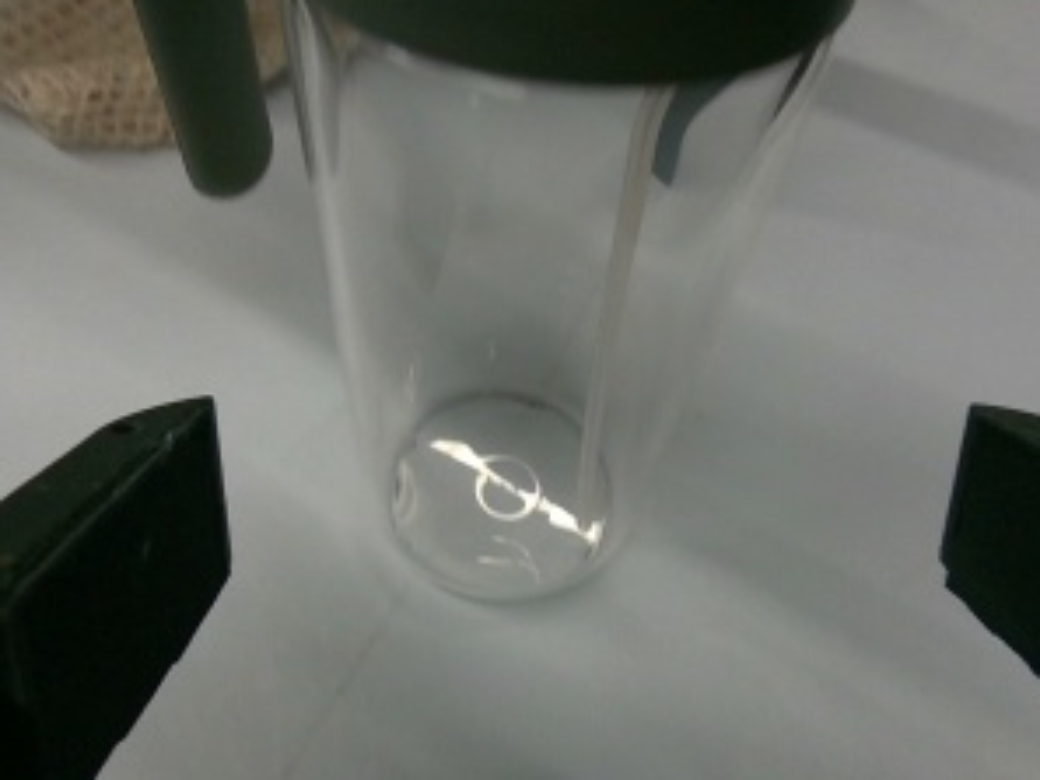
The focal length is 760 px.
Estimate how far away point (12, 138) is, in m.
0.231
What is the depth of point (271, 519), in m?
0.162
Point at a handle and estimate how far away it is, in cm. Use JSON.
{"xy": [211, 96], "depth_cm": 11.6}
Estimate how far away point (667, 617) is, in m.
0.156
